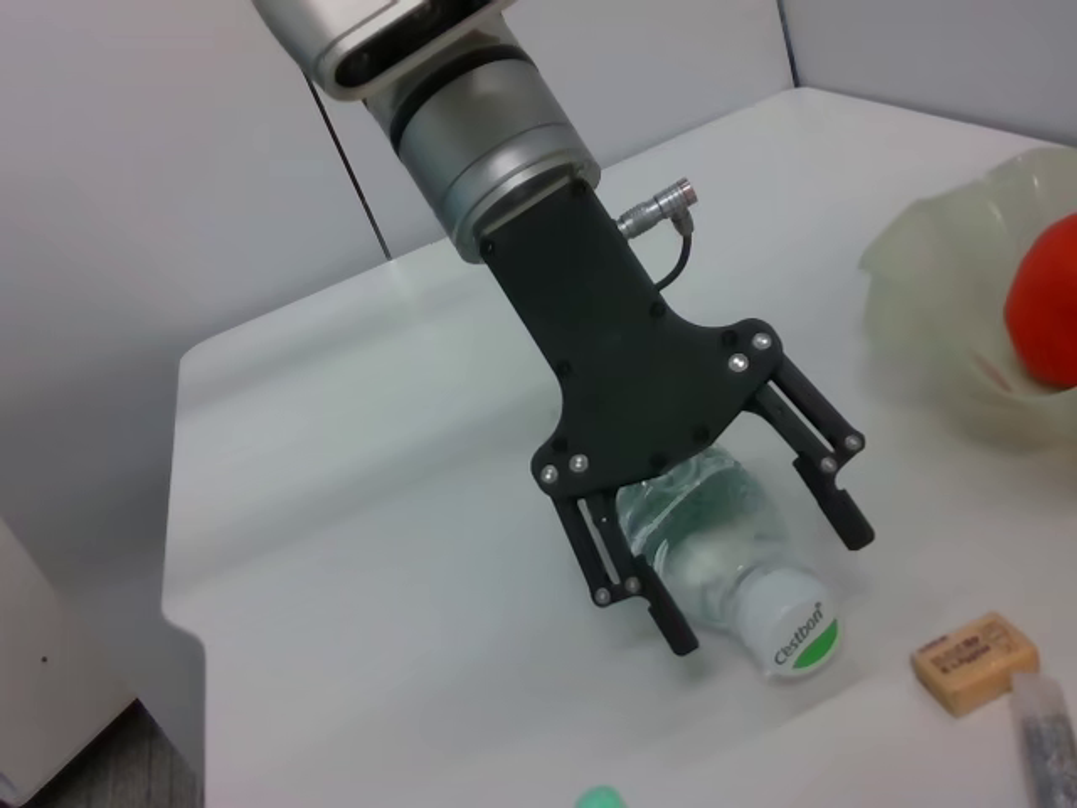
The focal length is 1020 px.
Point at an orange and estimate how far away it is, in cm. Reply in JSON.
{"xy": [1047, 303], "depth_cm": 41.8}
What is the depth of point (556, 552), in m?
0.459
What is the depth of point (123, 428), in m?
0.882
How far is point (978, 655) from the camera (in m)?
0.318
